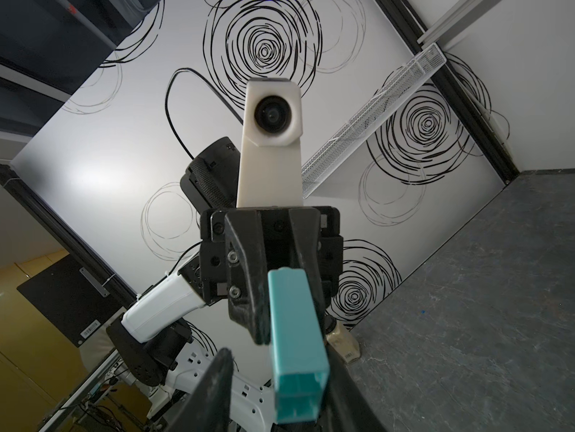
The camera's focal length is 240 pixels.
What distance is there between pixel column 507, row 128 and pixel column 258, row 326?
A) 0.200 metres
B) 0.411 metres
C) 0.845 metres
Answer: C) 0.845 metres
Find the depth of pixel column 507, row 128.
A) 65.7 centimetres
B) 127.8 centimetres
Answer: A) 65.7 centimetres
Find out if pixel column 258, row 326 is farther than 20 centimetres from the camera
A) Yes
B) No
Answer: B) No
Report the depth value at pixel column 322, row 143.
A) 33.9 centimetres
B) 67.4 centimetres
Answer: B) 67.4 centimetres
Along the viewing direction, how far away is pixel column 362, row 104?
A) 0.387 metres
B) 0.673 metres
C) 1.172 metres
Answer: B) 0.673 metres
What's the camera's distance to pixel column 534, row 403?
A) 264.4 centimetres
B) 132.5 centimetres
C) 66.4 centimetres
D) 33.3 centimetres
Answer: D) 33.3 centimetres
